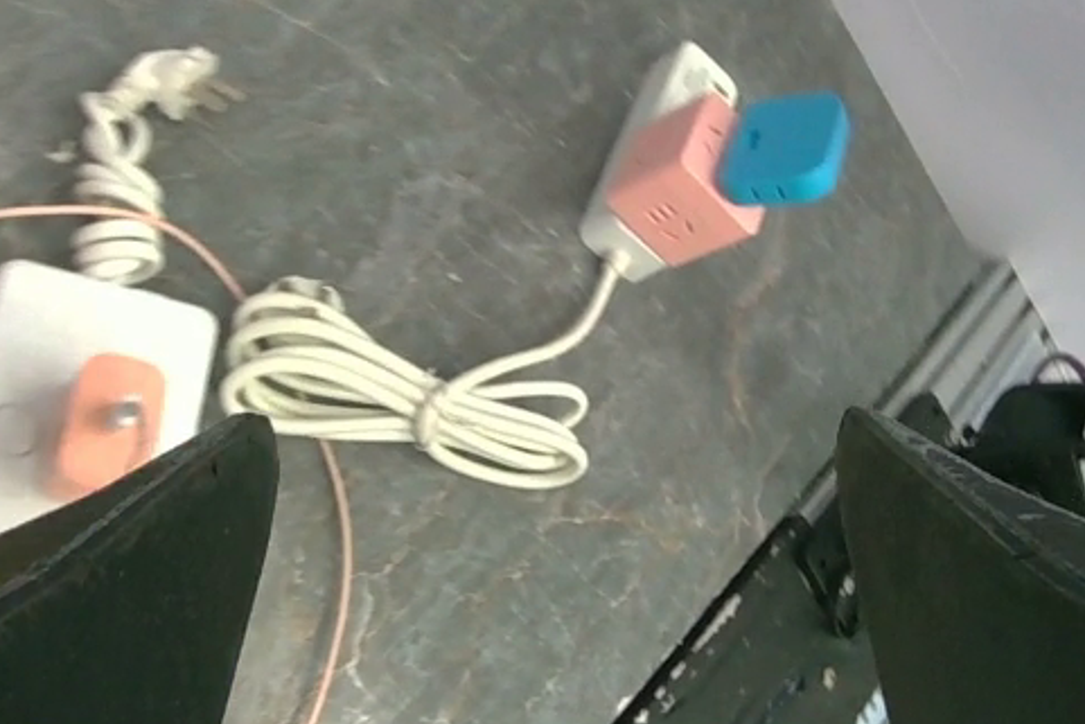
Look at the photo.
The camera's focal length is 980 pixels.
Input: Tap the white power strip seen at column 59, row 319 on its side nearest the blue plug seen at column 783, row 156. Does it scoot left or right as the camera sees it?
Output: Left
Input: Turn this picture upside down. Is the white power strip seen at column 59, row 319 then on the right or left of the blue plug seen at column 783, row 156?
Output: Right
